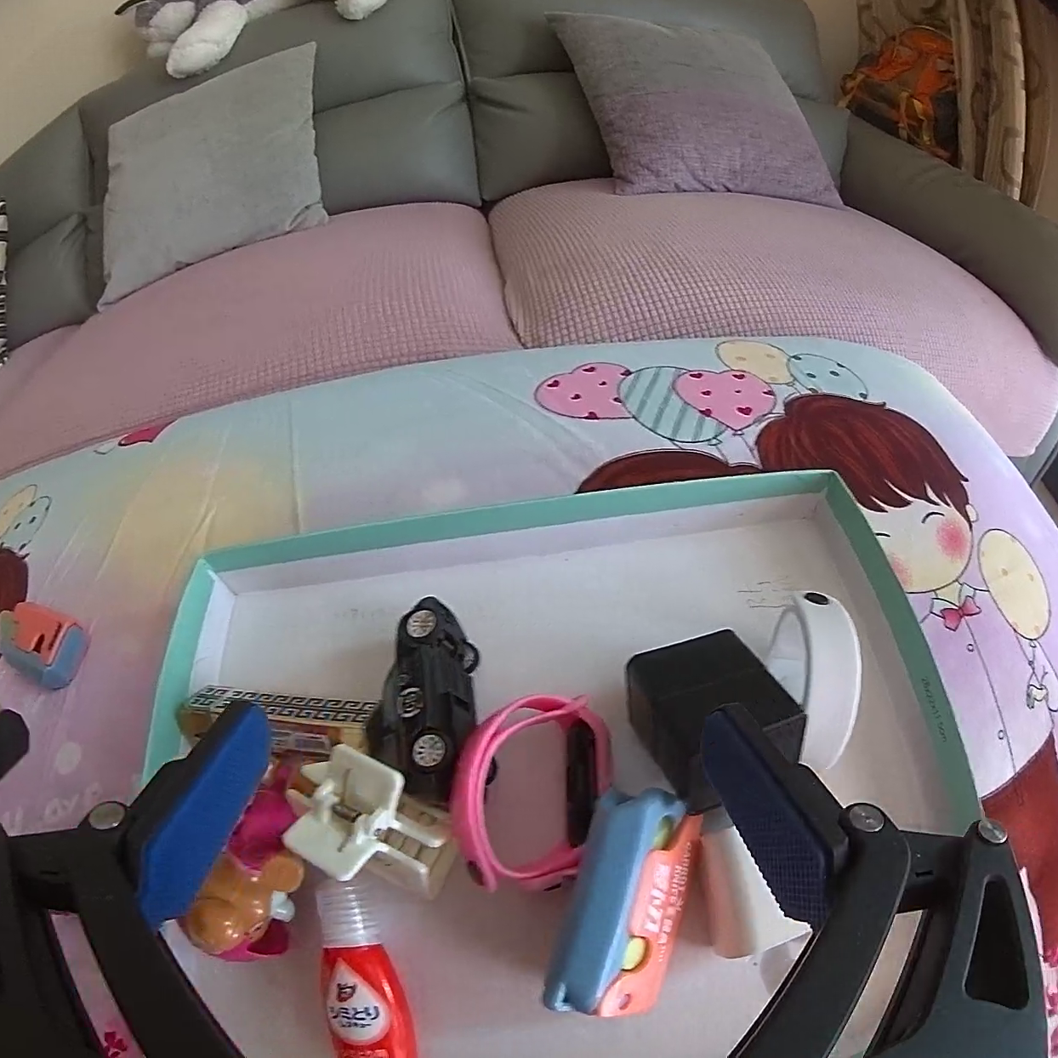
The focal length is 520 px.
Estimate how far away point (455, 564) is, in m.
0.225
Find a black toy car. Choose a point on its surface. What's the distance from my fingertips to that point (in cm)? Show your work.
Where the fingertips would meet: at (486, 697), depth: about 12.9 cm
Black toy car: at (422, 722), depth: about 15.3 cm
Ahead = object depth - fingertip depth = 15.3 - 12.9 = 2.4 cm
Right of the fingertips: about -1.9 cm
Down from the fingertips: about 1.5 cm
Total distance = sqrt(ahead^2 + right^2 + down^2) = sqrt(2.4^2 + (-1.9)^2 + 1.5^2) = 3.4 cm
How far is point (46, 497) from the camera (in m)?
0.314
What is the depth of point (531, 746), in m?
0.174
